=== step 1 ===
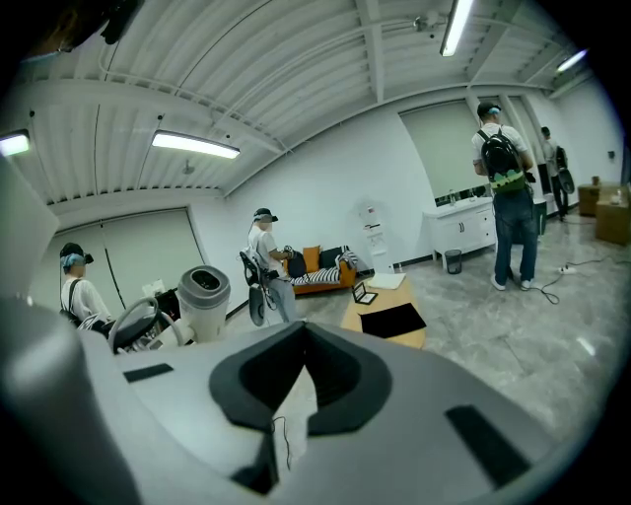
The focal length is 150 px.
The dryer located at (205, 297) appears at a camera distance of 0.14 meters.
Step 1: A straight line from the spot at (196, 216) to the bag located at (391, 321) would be 3.52 meters long.
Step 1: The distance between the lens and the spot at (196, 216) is 2.61 meters.
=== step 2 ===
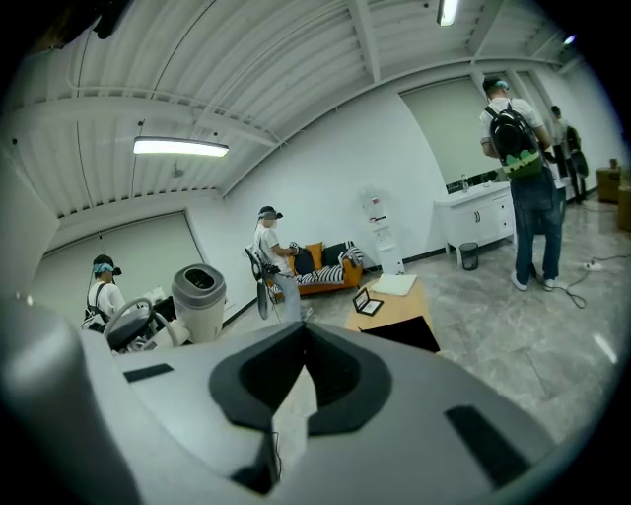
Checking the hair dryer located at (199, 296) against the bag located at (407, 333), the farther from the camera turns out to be the bag.
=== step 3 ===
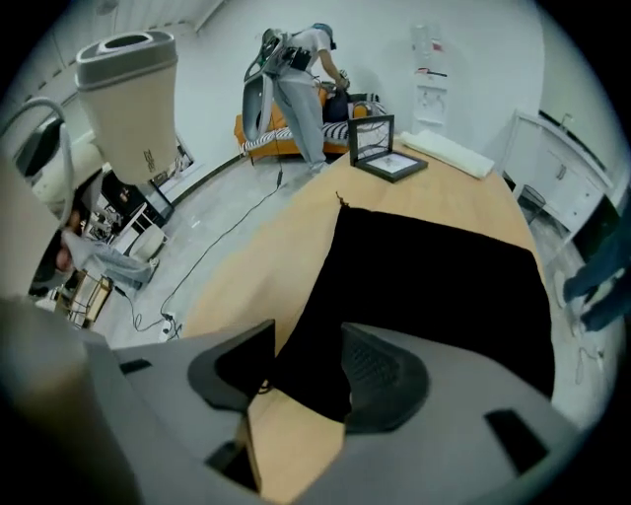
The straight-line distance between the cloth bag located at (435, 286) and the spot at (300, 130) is 1.30 meters.
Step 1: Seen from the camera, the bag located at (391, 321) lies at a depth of 0.75 meters.
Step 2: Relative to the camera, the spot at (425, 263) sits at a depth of 1.81 meters.
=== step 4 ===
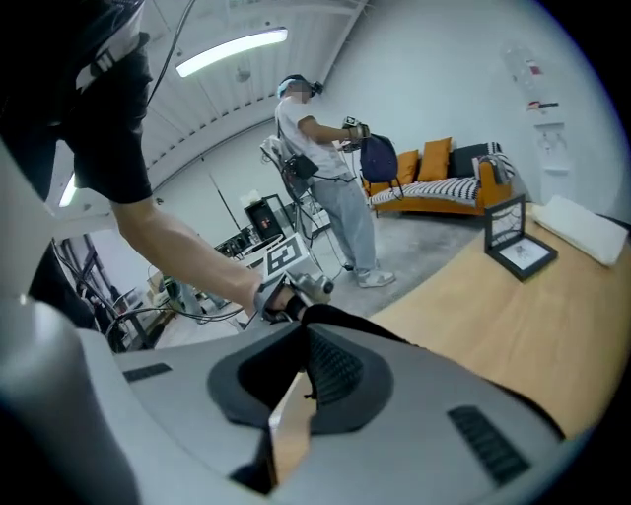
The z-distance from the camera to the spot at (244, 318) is 1.43 meters.
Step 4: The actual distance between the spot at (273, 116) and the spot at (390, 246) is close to 3.07 meters.
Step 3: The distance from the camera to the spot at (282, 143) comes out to 1.38 meters.
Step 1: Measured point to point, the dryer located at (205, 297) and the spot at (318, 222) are 2.60 meters apart.
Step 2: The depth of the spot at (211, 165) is 2.13 meters.
